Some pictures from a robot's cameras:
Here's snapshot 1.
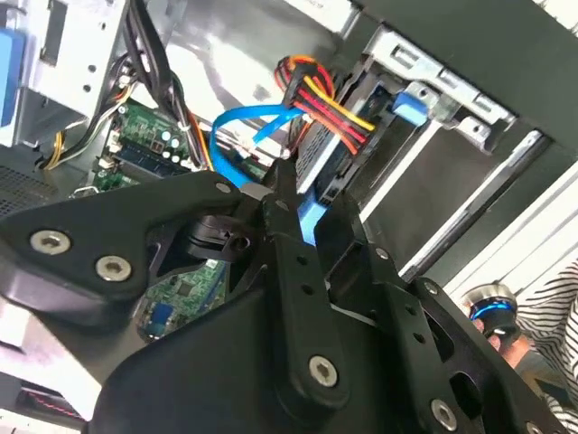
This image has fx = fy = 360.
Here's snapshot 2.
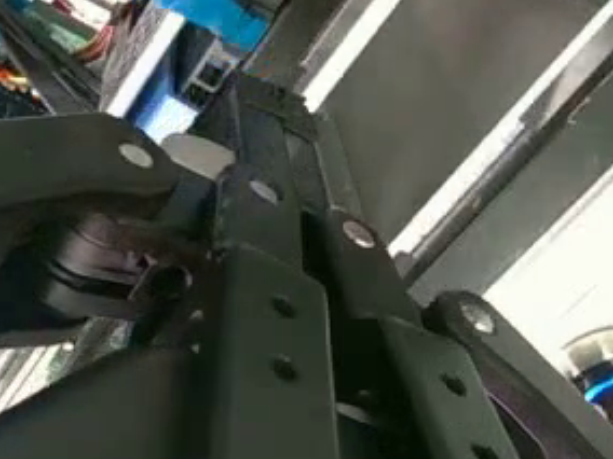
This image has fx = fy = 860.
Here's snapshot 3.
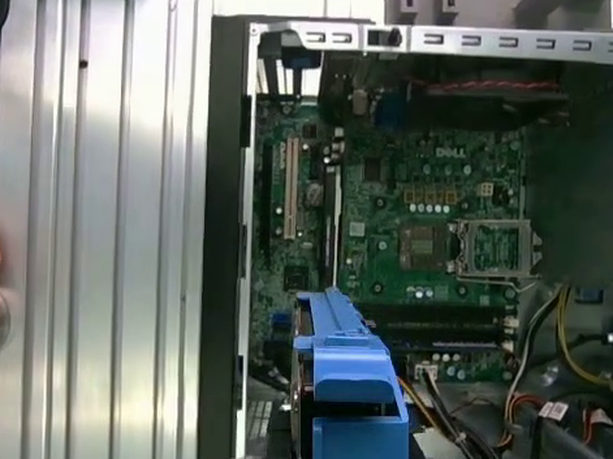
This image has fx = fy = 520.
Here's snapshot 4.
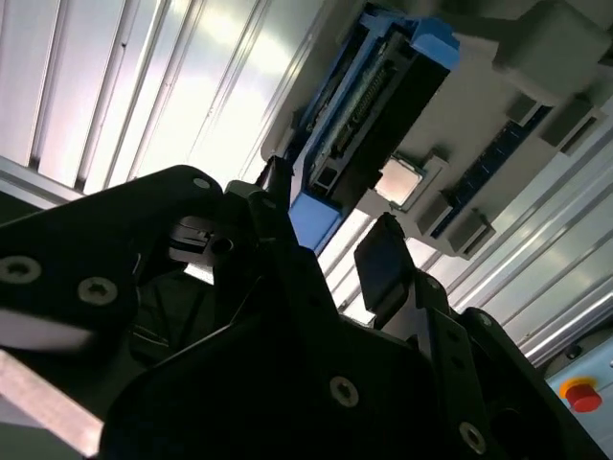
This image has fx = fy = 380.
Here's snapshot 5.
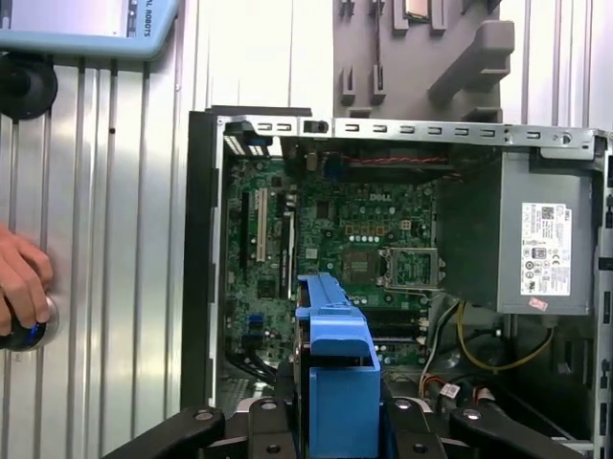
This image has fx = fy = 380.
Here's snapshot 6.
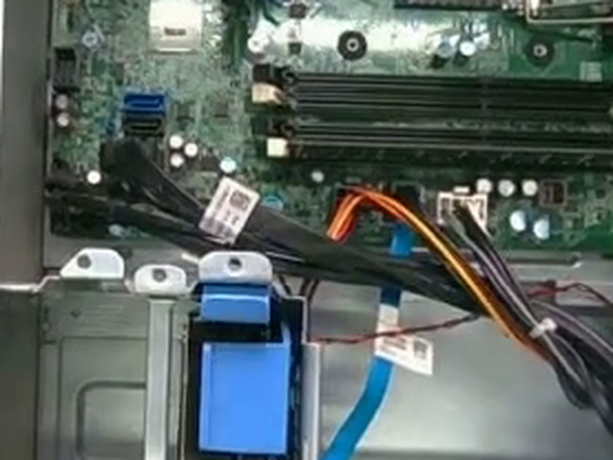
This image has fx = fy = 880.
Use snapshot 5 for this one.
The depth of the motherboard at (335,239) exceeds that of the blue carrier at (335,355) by 34.1 centimeters.
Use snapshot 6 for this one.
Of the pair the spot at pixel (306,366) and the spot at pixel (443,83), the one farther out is the spot at pixel (443,83).
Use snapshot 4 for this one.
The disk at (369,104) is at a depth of 14.1 centimeters.
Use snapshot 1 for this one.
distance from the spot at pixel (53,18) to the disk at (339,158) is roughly 15.1 centimeters
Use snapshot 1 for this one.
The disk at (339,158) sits 20.7 centimeters from the camera.
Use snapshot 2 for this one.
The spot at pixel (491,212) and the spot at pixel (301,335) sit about 13.5 centimeters from each other.
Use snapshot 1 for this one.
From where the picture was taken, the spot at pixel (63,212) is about 7.2 centimeters away.
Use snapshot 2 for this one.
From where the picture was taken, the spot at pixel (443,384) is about 9.6 centimeters away.
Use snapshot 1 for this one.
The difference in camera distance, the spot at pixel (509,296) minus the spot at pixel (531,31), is 30.1 centimeters.
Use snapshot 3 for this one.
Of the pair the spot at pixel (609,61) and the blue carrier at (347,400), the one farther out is the spot at pixel (609,61).
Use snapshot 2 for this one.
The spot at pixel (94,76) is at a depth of 29.1 centimeters.
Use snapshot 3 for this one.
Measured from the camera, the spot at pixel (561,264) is 39.5 centimeters away.
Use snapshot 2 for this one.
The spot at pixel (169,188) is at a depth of 11.0 centimeters.
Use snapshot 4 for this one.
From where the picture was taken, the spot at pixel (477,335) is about 10.8 centimeters away.
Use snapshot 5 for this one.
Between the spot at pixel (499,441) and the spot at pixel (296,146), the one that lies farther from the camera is the spot at pixel (296,146).
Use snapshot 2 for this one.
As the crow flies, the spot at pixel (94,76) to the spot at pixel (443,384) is 22.5 centimeters.
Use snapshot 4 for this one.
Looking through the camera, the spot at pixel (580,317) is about 40.1 centimeters away.
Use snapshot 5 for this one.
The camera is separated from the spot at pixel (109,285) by 47.0 centimeters.
